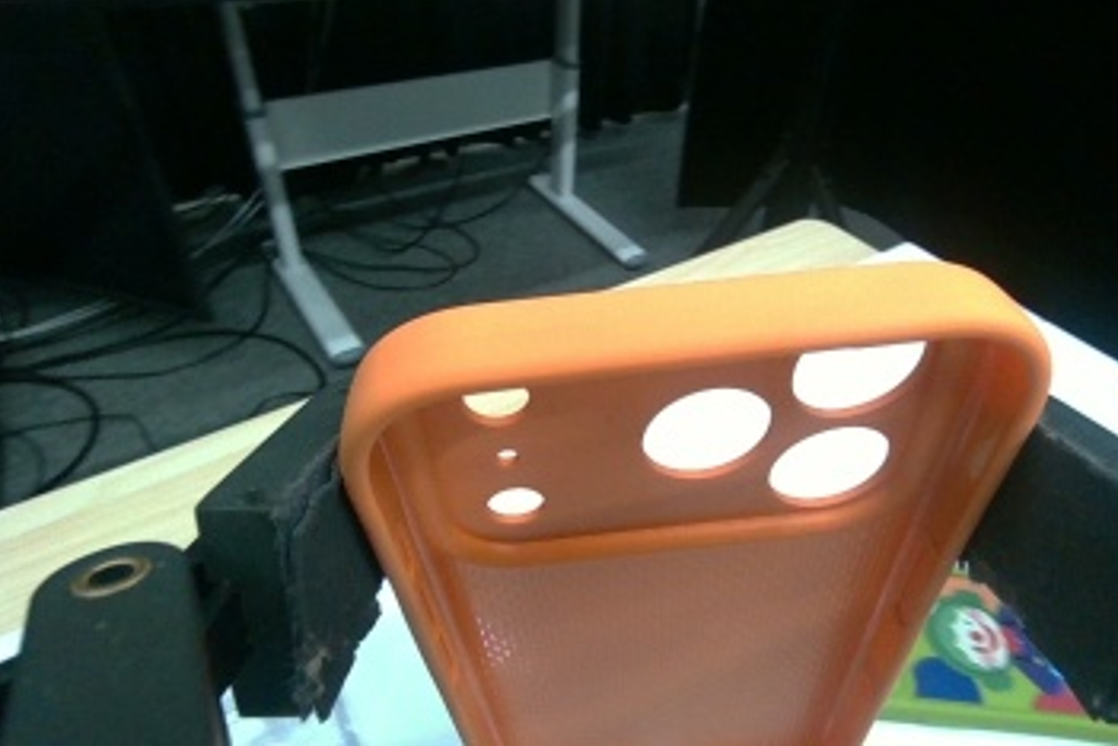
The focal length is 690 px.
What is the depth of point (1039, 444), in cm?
7.5
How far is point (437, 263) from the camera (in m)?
1.692
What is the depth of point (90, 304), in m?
1.448
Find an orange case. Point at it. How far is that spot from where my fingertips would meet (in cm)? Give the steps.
Where the fingertips would meet: at (673, 409), depth ≈ 11.4 cm
Orange case: at (676, 610), depth ≈ 9.7 cm
Ahead = object depth - fingertip depth = 9.7 - 11.4 = -1.7 cm
Right of the fingertips ≈ -0.1 cm
Down from the fingertips ≈ 2.7 cm
Distance = √(ahead² + right² + down²) = √((-1.7)² + (-0.1)² + 2.7²) = 3.2 cm
